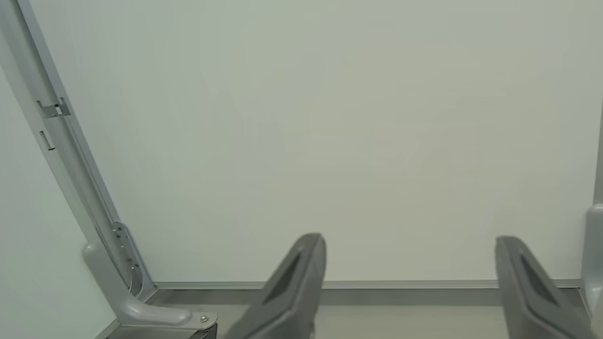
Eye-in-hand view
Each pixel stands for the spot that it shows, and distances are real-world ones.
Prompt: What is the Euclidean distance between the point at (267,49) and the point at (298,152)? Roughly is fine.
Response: About 0.17 metres.

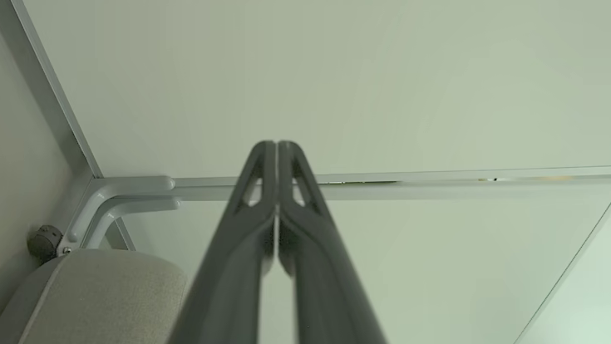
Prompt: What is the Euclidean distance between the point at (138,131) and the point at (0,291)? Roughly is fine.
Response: About 0.36 metres.

